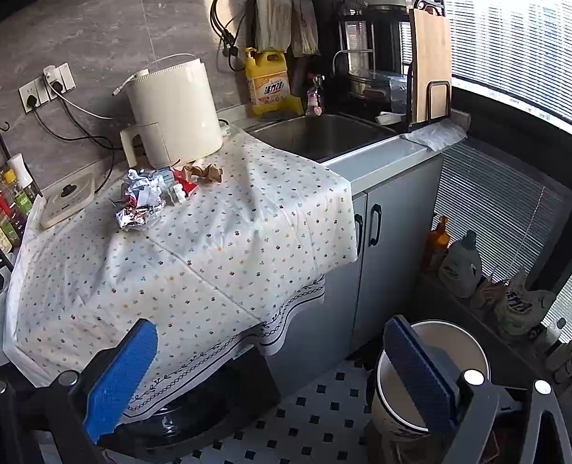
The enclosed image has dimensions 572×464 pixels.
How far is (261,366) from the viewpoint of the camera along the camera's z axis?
2.477ft

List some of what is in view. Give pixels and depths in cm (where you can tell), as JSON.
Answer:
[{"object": "round bin", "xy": [397, 399]}, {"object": "grey cabinet doors", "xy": [386, 244], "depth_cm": 76.2}]

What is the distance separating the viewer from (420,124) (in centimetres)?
71.1

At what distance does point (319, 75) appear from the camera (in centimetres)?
82.0

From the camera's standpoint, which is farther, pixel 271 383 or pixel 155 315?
pixel 271 383

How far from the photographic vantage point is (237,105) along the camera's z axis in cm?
92.4

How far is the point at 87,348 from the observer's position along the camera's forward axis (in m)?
0.37

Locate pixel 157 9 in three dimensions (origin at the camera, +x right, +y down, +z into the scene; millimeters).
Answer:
(-373, -679, 606)

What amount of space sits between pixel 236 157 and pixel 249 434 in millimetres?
1041

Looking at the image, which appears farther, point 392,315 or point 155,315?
point 392,315

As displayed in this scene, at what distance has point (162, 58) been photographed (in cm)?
70.3

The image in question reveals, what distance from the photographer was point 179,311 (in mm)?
443

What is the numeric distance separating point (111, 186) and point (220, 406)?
2.364ft

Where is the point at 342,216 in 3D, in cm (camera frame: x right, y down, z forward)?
(10.8, -3.0, 54.5)

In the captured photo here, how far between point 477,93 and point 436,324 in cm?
68.7

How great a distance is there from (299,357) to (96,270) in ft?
2.19

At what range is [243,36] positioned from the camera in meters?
0.79

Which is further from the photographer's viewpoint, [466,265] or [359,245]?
[466,265]
